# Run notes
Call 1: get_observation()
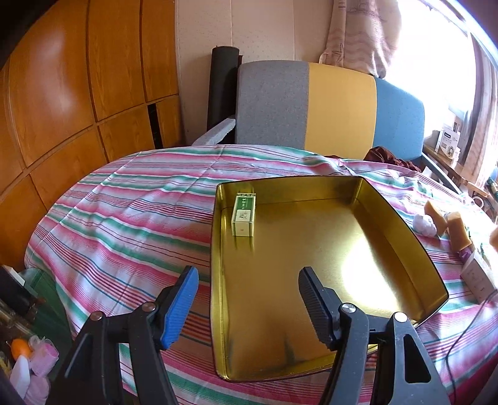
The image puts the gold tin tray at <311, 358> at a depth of 149mm.
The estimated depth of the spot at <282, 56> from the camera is 864mm.
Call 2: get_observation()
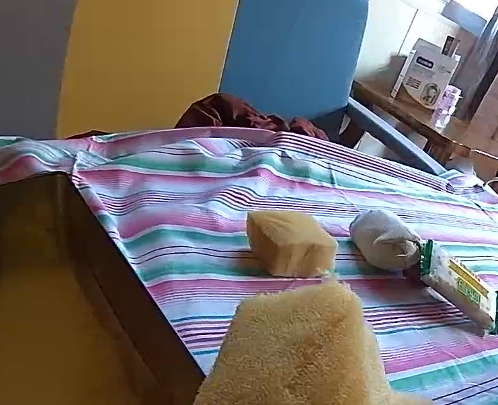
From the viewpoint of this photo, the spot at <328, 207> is 497mm away.
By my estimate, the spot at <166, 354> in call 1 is 153mm from the camera.
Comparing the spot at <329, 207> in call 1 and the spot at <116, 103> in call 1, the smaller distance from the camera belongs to the spot at <329, 207> in call 1.
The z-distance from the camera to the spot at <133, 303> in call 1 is 196mm.
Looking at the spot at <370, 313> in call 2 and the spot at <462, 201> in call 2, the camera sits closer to the spot at <370, 313> in call 2.
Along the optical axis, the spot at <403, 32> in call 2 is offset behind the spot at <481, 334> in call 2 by 1082mm.
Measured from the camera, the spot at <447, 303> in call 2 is 384mm away.
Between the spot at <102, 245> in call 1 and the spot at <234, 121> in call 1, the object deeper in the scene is the spot at <234, 121> in call 1.
